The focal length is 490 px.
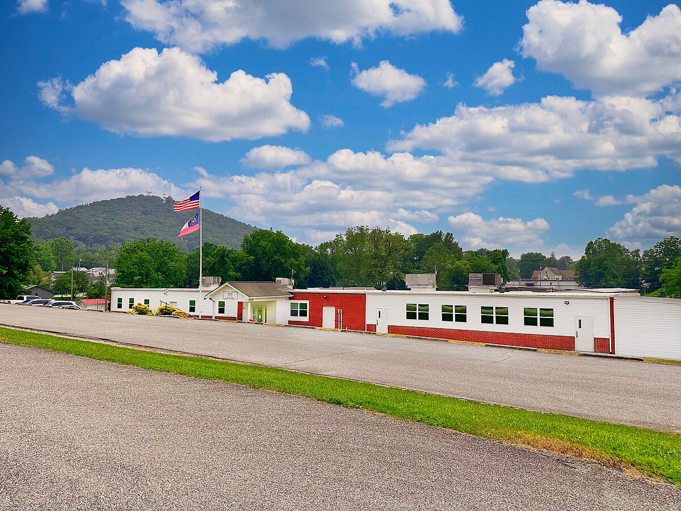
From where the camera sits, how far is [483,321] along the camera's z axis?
31.3 meters

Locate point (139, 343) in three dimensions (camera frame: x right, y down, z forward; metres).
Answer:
(-8.58, 3.77, 21.05)

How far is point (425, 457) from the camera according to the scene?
25.6ft

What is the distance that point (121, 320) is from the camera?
31703mm

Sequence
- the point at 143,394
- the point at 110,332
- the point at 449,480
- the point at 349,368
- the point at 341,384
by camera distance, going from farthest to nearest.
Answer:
the point at 110,332
the point at 349,368
the point at 341,384
the point at 143,394
the point at 449,480

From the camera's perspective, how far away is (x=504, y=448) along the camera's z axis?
27.3 feet

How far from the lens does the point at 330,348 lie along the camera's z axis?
2273cm

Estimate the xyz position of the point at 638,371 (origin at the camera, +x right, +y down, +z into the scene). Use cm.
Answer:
(1170, 456, 1934)

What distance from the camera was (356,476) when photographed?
693cm

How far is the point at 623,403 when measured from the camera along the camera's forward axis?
1349cm

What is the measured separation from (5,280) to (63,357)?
42901 millimetres

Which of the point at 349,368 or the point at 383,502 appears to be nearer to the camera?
the point at 383,502

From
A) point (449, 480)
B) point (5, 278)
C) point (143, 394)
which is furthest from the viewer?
point (5, 278)

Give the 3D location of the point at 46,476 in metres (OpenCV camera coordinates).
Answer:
(-3.88, 2.91, 6.50)

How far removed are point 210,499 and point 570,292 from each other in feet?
97.1

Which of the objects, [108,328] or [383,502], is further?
[108,328]

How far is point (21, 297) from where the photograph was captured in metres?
61.3

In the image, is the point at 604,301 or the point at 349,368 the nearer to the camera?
the point at 349,368

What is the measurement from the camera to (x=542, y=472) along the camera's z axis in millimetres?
7410

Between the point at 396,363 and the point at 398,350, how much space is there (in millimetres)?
3984

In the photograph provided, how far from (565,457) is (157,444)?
6567 millimetres

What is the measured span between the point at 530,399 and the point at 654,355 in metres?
16.4

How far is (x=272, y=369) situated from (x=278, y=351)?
18.3 feet
